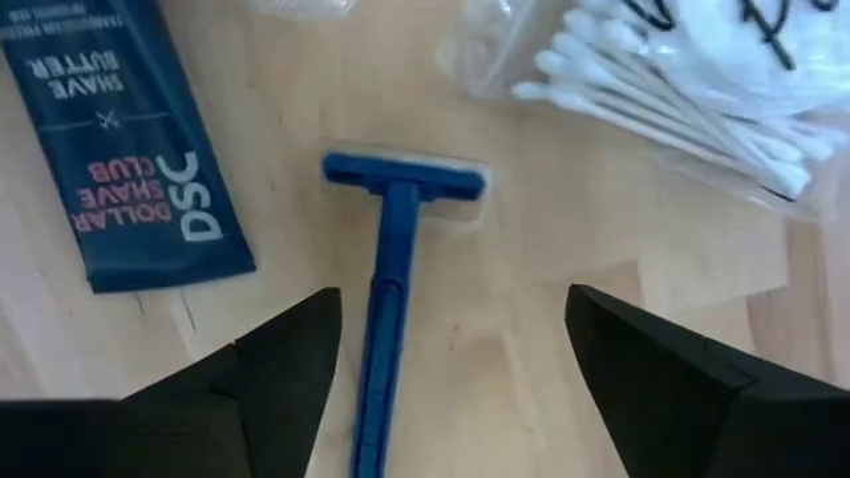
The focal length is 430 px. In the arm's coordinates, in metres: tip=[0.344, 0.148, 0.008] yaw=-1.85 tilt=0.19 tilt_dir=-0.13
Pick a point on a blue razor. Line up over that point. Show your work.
Blue razor: pixel (385, 292)
Where the gripper would land: (461, 293)
Gap right in the picture: about -0.020 m
Gap up in the picture: about 0.003 m
Picture right, in the arm's axes = (cos(yaw), sin(yaw)) = (cos(-1.85), sin(-1.85)) = (-0.276, -0.961)
Picture up, in the arm's axes = (-sin(yaw), cos(yaw)) = (0.961, -0.276)
Move = gap right * picture right + gap up * picture up = -0.020 * (-0.276, -0.961) + 0.003 * (0.961, -0.276) = (0.008, 0.018) m
New position = tip + move = (0.344, 0.148) + (0.008, 0.018) = (0.352, 0.166) m
Distance to move = sqrt(0.008^2 + 0.018^2) = 0.01970 m
Lined up already (within 0.02 m)? 0.01970 < 0.02, so yes
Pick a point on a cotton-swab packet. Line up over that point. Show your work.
Cotton-swab packet: pixel (678, 92)
Where the gripper would land: (461, 293)
Gap right in the picture: about 0.050 m
Gap up in the picture: about 0.054 m
Picture right, in the arm's axes = (cos(yaw), sin(yaw)) = (cos(-1.85), sin(-1.85)) = (-0.276, -0.961)
Picture up, in the arm's axes = (-sin(yaw), cos(yaw)) = (0.961, -0.276)
Move = gap right * picture right + gap up * picture up = 0.050 * (-0.276, -0.961) + 0.054 * (0.961, -0.276) = (0.038, -0.063) m
New position = tip + move = (0.344, 0.148) + (0.038, -0.063) = (0.382, 0.085) m
Distance to move = sqrt(0.038^2 + (-0.063)^2) = 0.074 m
Lined up already (within 0.02 m)? 0.074 >= 0.02, so no
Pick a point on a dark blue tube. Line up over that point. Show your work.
Dark blue tube: pixel (133, 146)
Where the gripper would land: (461, 293)
Gap right in the picture: about -0.079 m
Gap up in the picture: about 0.040 m
Picture right, in the arm's axes = (cos(yaw), sin(yaw)) = (cos(-1.85), sin(-1.85)) = (-0.276, -0.961)
Picture up, in the arm's axes = (-sin(yaw), cos(yaw)) = (0.961, -0.276)
Move = gap right * picture right + gap up * picture up = -0.079 * (-0.276, -0.961) + 0.040 * (0.961, -0.276) = (0.060, 0.065) m
New position = tip + move = (0.344, 0.148) + (0.060, 0.065) = (0.404, 0.213) m
Distance to move = sqrt(0.060^2 + 0.065^2) = 0.088 m
Lined up already (within 0.02 m)? 0.088 >= 0.02, so no
